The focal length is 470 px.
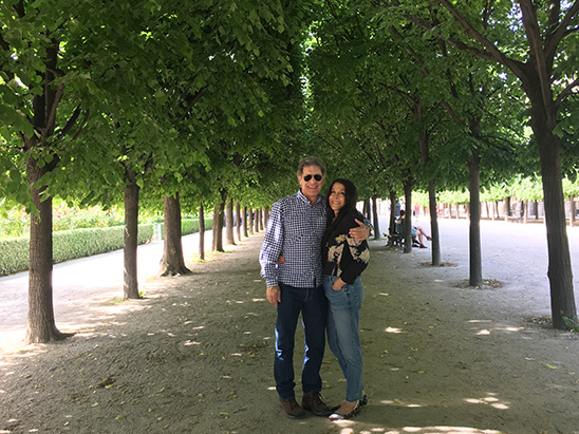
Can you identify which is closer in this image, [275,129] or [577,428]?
[577,428]

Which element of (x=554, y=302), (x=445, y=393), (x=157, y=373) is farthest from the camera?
(x=554, y=302)

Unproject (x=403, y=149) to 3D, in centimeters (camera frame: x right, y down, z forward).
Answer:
(360, -214, 1497)

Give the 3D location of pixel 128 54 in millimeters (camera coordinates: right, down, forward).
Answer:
(-1889, -1907, 5579)

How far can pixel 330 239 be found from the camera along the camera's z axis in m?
3.82

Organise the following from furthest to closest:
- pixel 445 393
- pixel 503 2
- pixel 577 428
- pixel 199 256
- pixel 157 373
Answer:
1. pixel 199 256
2. pixel 503 2
3. pixel 157 373
4. pixel 445 393
5. pixel 577 428

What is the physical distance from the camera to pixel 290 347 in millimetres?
3951

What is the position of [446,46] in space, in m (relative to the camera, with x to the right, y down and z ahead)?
(3.58, -3.88, 10.80)

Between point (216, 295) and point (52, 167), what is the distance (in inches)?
203

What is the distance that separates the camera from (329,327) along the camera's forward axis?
4.01 meters

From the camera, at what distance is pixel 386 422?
3785mm

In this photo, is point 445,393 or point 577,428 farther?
point 445,393

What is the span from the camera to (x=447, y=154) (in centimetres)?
1057

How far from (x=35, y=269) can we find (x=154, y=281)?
698cm

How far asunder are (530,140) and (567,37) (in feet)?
6.20

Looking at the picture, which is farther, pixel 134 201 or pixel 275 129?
pixel 275 129

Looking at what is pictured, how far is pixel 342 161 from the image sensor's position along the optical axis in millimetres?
26430

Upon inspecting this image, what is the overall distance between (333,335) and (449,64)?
6.62m

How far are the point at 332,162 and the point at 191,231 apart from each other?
84.9 ft

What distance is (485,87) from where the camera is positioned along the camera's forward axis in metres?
10.9

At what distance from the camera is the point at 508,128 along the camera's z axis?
36.7 ft

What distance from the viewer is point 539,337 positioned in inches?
251

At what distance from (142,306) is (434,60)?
299 inches
